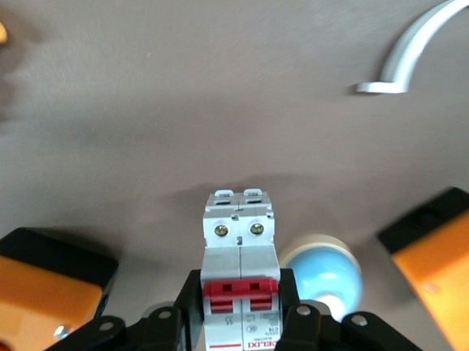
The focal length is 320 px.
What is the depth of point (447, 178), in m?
0.23
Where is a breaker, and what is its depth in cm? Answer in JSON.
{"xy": [241, 269], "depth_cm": 14.2}
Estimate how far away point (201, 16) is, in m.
0.19
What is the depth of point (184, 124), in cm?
20.7
